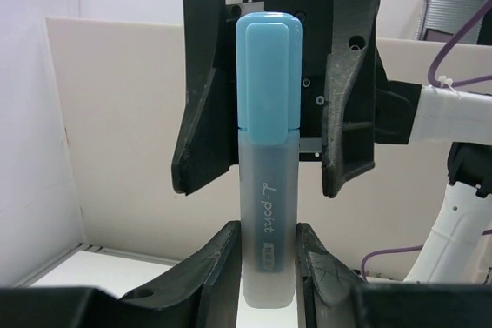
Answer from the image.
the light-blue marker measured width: 2.3 cm.
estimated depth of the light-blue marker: 11.2 cm.
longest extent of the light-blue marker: 11.7 cm.
